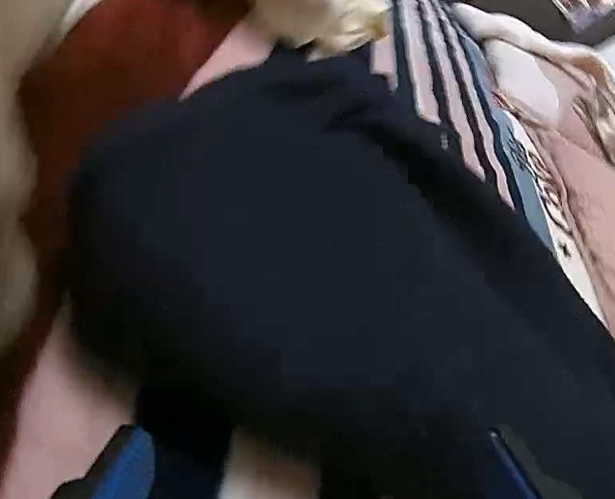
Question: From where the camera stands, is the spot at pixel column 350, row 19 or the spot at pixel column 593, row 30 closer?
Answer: spot at pixel column 350, row 19

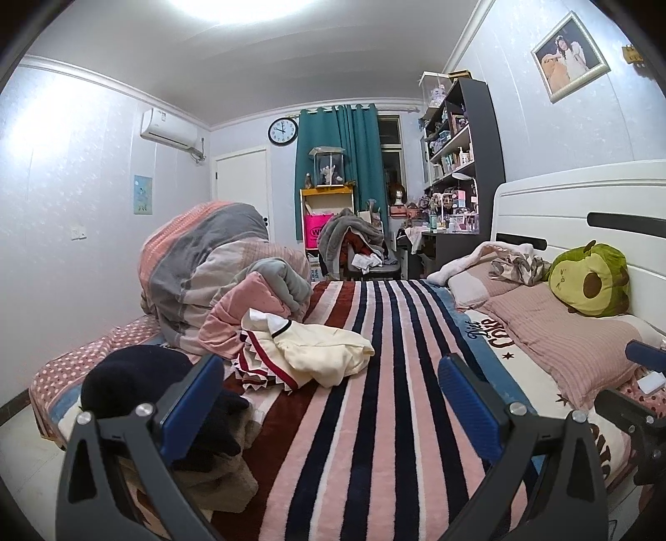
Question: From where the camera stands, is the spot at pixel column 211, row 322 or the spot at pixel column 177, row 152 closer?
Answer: spot at pixel column 211, row 322

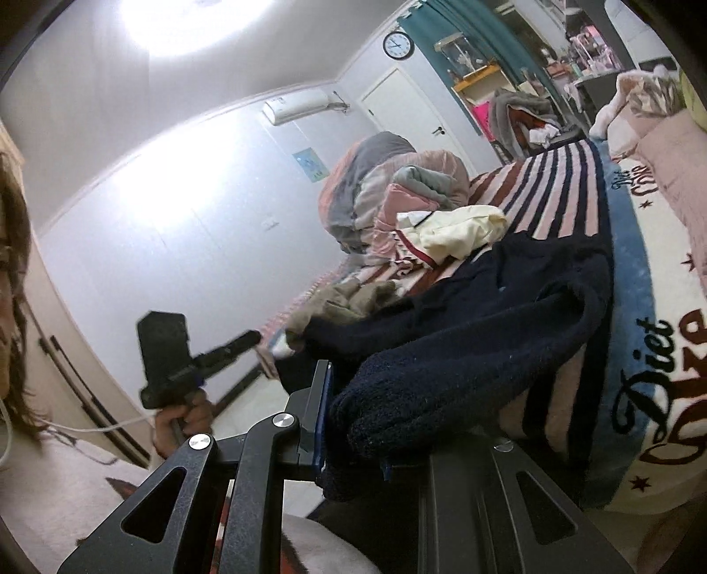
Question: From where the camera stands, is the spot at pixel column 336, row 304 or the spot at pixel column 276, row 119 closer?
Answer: spot at pixel column 336, row 304

